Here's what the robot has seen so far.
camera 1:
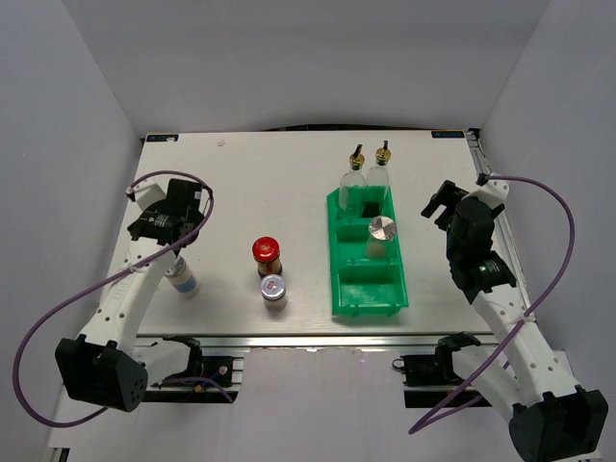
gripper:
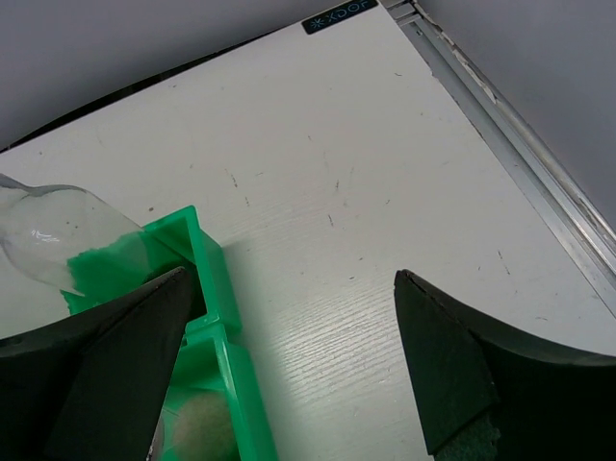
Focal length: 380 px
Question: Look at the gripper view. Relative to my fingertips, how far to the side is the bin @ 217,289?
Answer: Looks like 7.4cm to the left.

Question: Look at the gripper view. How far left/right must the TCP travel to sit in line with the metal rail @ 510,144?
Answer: Roughly 23.4cm to the right for the metal rail @ 510,144.

